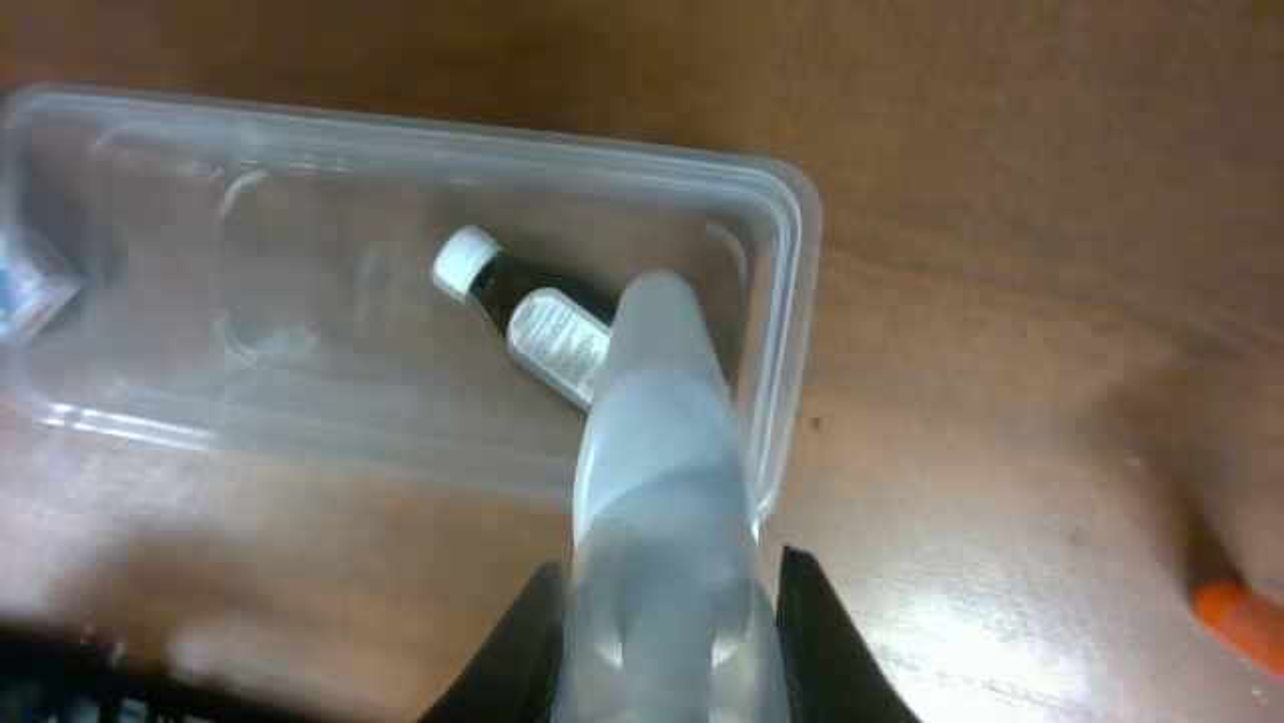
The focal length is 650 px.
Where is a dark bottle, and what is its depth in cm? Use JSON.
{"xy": [550, 314], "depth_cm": 30.2}
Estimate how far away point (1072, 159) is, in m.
0.302
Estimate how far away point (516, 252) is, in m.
0.338
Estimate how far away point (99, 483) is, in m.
0.386
